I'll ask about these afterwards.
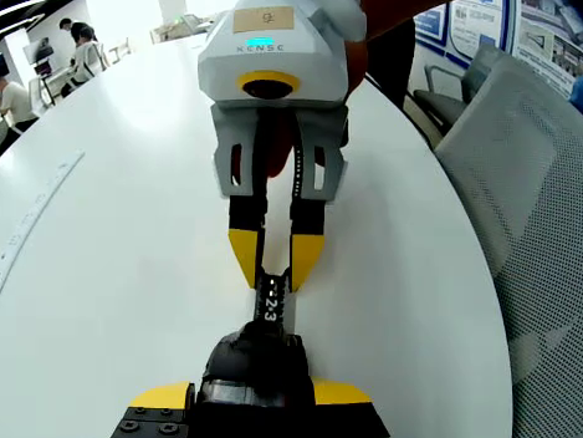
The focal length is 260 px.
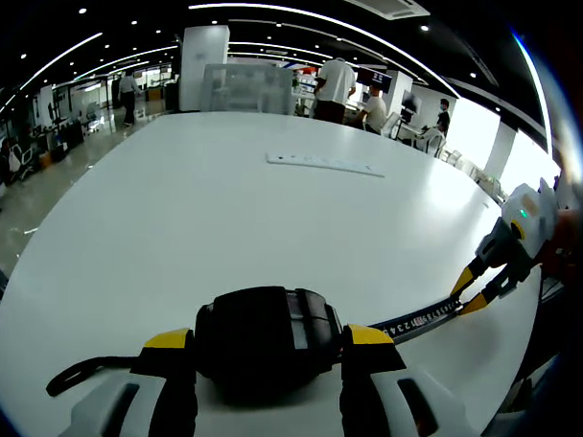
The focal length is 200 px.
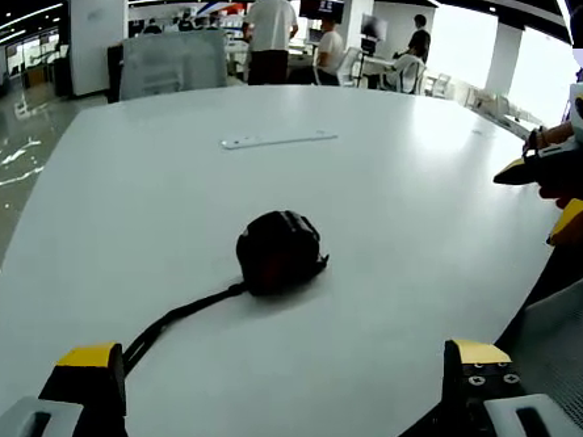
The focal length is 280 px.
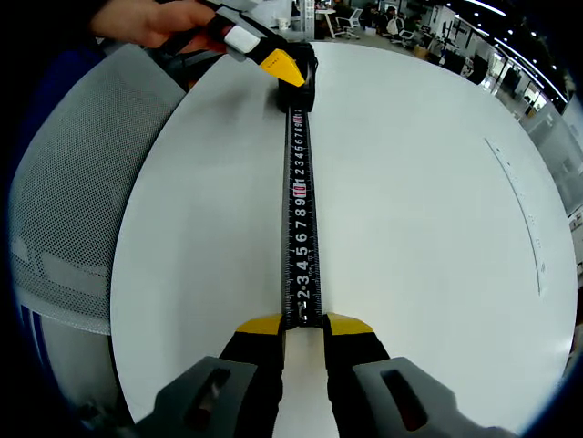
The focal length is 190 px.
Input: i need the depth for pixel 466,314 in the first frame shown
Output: 0.18 m
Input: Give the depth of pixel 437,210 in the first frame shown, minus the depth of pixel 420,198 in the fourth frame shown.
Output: 0.10 m
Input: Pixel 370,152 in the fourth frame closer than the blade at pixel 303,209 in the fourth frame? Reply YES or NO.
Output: NO
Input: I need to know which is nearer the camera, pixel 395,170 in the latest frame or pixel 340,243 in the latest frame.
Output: pixel 340,243 in the latest frame
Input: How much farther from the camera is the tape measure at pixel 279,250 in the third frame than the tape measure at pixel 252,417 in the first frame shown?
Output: 0.20 m
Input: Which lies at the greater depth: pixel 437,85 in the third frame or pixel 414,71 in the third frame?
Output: pixel 437,85 in the third frame
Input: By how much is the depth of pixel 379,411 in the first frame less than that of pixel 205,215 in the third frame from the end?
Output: 0.11 m
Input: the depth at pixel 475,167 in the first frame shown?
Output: 0.29 m
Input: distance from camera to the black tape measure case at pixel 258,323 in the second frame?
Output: 0.07 m
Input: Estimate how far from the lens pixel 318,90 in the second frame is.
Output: 2.69 m
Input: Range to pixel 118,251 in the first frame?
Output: 0.22 m
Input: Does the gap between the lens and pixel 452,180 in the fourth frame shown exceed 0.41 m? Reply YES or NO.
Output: NO
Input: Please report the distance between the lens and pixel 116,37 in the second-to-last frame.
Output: 3.65 m
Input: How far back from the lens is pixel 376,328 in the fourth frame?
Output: 0.12 m
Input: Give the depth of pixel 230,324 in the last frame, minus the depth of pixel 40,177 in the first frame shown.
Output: -0.20 m
